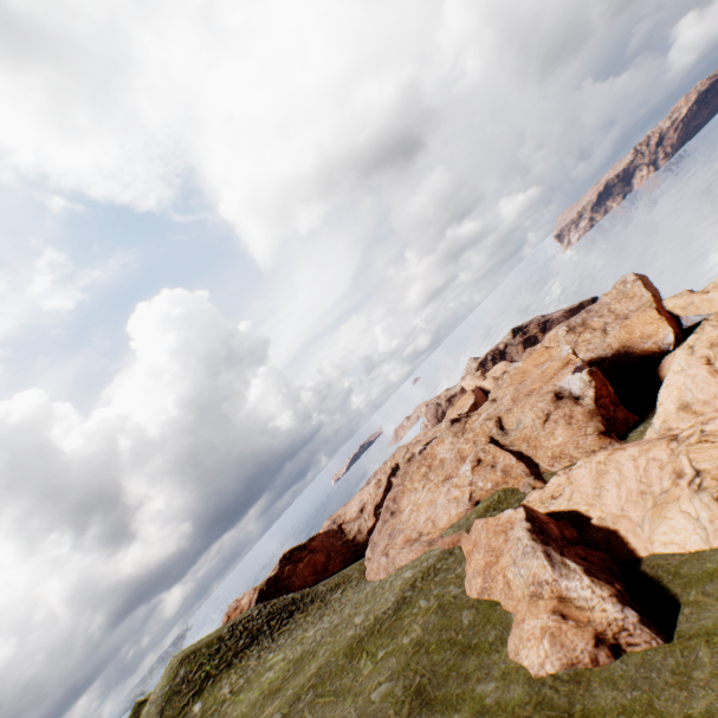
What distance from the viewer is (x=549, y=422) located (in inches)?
1469

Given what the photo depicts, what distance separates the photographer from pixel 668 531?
16.4m

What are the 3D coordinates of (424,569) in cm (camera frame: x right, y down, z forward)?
(510, 1653, 2969)

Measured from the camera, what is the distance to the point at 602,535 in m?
19.3

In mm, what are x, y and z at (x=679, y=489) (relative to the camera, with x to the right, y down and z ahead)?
(13949, 5695, 16704)

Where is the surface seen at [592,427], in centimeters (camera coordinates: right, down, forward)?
(2011, 599, 3300)

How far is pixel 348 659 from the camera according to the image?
2326 cm

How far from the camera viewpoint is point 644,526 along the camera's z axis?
58.8 ft

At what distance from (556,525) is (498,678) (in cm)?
968

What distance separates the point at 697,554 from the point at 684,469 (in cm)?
369

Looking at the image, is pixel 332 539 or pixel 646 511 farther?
pixel 332 539

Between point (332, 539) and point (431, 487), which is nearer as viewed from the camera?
point (431, 487)

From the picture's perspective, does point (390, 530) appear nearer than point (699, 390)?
No

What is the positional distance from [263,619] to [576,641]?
38.7m

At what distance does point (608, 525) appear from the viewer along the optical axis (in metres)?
19.6

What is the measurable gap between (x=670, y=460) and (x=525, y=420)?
80.0ft

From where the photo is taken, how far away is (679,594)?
1372 cm

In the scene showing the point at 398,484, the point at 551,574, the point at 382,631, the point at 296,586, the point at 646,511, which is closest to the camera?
the point at 551,574

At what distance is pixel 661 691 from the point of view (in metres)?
10.6

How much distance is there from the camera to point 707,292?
156ft

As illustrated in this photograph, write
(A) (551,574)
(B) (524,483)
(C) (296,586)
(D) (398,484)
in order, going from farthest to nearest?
(D) (398,484), (C) (296,586), (B) (524,483), (A) (551,574)

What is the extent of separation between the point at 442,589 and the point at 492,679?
1048cm

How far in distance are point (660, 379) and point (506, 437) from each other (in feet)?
52.3
